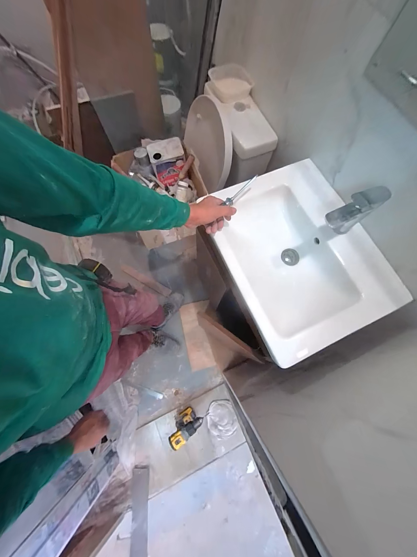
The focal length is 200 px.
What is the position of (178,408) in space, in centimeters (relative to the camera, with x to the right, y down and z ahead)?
(-17.4, 75.2, 116.5)

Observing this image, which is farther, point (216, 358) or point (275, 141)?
point (216, 358)

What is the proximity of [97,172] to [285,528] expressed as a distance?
0.664 meters

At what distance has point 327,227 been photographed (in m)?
0.627

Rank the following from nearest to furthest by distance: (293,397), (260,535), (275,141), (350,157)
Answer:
(293,397), (350,157), (275,141), (260,535)

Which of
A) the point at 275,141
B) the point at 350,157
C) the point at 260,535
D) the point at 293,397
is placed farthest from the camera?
the point at 260,535

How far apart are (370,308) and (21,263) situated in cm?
76.2

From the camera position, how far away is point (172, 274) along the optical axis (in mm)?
1372

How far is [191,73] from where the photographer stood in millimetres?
1247

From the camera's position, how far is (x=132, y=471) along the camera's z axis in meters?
1.048

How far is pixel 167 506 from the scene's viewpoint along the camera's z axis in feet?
3.359

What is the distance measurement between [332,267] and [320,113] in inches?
22.37

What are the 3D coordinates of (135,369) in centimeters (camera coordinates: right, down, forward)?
(-43.9, 54.5, 121.4)

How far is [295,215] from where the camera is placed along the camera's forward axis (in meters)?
0.663

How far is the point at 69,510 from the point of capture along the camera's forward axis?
0.691 m

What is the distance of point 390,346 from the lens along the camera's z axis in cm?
59.5

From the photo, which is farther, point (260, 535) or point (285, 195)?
point (260, 535)

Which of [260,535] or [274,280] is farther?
[260,535]

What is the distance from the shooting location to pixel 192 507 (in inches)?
39.64

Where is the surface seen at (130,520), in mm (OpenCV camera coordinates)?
(-384, 1182, 982)

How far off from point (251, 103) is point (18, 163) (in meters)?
0.902

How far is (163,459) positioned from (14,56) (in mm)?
2431

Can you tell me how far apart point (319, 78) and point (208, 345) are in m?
1.277
